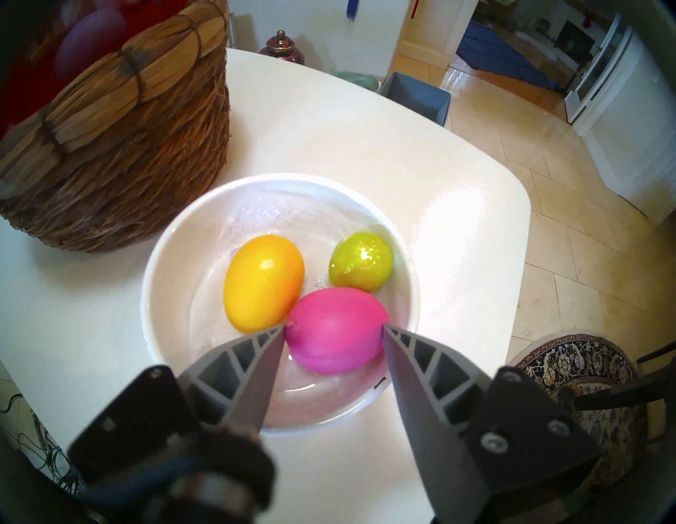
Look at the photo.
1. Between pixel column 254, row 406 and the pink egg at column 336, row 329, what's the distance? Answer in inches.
1.8 in.
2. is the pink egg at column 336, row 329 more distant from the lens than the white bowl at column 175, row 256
No.
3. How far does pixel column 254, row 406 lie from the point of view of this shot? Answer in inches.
3.2 in.
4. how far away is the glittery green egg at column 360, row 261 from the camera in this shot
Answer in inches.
5.4 in.
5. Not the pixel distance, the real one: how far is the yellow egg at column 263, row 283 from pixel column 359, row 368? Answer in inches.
2.6 in.
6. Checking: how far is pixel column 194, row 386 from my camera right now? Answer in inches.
2.9 in.
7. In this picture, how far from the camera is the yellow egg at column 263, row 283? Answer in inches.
5.0 in.
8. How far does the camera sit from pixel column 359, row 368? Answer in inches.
5.2 in.
